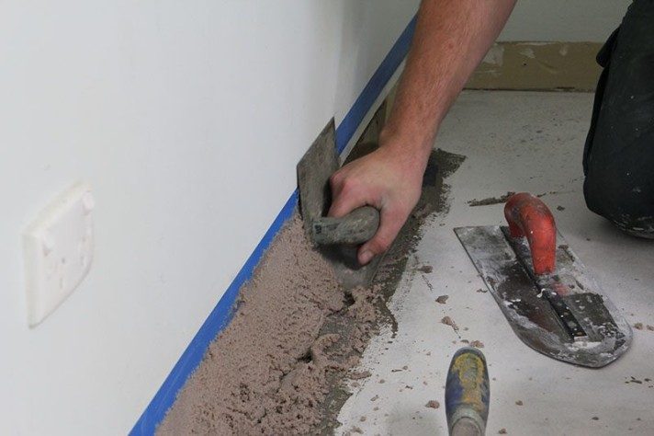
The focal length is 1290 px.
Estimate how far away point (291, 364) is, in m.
1.550
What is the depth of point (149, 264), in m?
1.288
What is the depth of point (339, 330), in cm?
162.3
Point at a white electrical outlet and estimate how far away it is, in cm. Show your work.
Position in the image: (58, 251)
Opposite edges: (34, 325), (80, 183)
Span in the image = sqrt((80 - 34)**2 + (325 - 183)**2) = 149 px
Actual span ~ 13.0 cm
Distance from the camera = focal length * actual span / span in the image = 1290 * 13.0 / 149 = 112.6 cm
